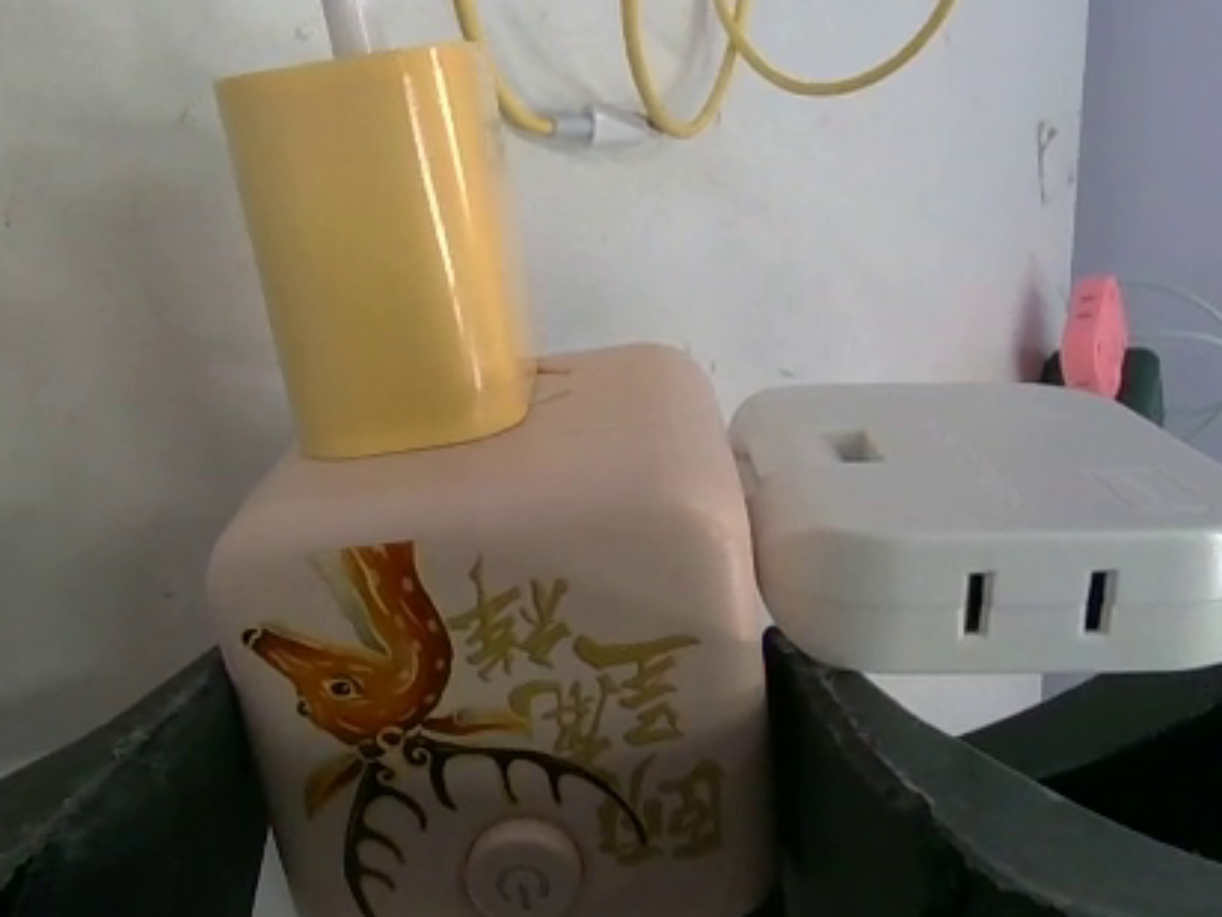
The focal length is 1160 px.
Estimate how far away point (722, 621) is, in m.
0.120
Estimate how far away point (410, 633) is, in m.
0.119
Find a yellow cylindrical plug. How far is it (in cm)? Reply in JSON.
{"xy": [366, 155], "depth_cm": 12.4}
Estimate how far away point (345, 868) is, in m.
0.124
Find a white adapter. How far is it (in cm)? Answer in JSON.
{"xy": [944, 526], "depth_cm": 12.7}
